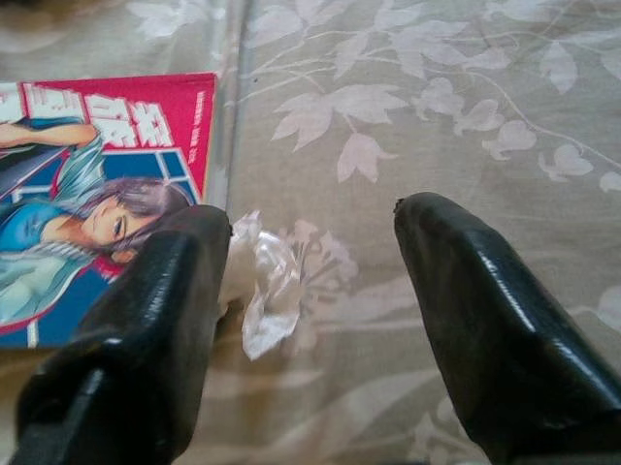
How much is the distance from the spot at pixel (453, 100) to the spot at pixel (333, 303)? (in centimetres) 14cm
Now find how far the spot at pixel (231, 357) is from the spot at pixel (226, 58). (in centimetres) 18cm
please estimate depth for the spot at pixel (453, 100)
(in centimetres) 22cm
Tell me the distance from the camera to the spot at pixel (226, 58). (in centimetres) 24cm
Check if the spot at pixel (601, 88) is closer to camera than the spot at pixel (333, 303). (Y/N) N
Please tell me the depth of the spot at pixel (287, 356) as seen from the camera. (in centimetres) 16cm
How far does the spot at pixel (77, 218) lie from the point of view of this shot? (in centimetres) 18cm
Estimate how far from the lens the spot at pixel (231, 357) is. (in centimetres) 16cm
